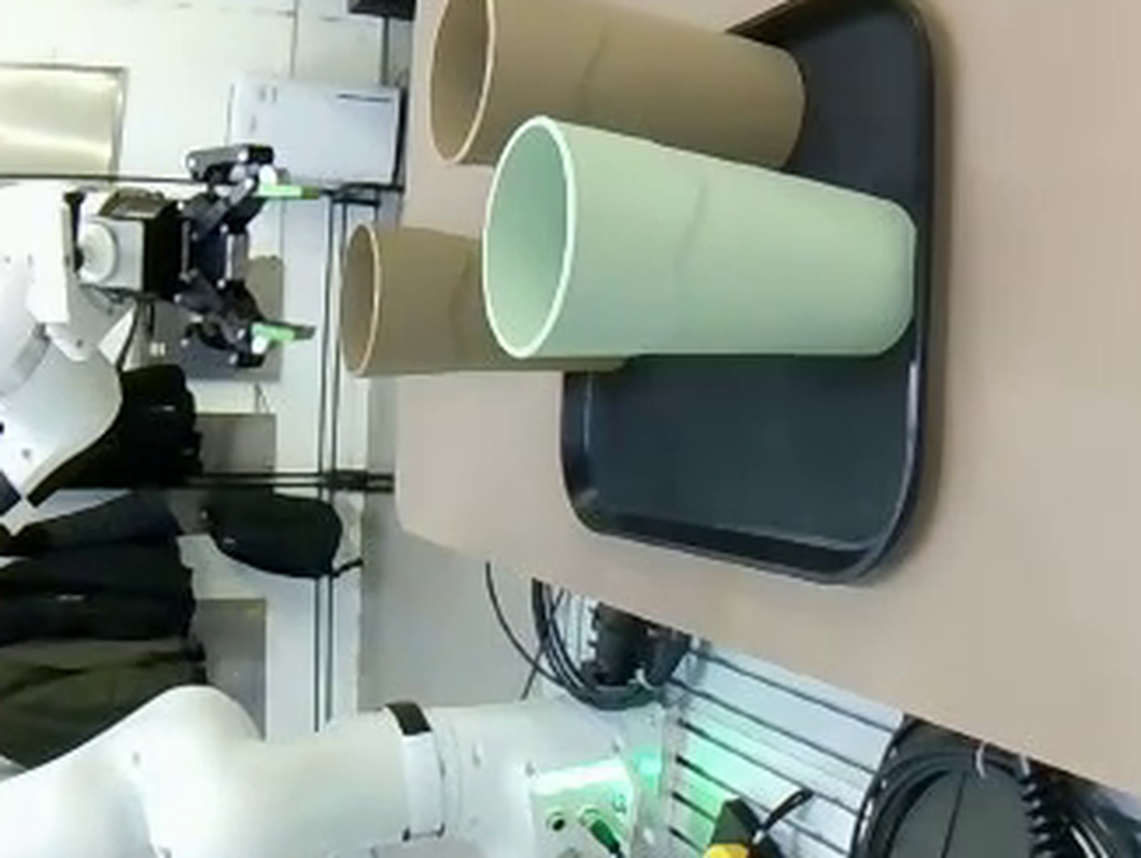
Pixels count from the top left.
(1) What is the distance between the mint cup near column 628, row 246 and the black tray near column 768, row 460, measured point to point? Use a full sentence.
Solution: Taking depth into account, the mint cup near column 628, row 246 and the black tray near column 768, row 460 are 19.7 cm apart.
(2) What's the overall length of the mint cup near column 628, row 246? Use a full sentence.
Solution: Along its longest axis, the mint cup near column 628, row 246 measures 17.1 cm.
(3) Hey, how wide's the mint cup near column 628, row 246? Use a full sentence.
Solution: From the image, the width of the mint cup near column 628, row 246 is estimated at 7.3 cm.
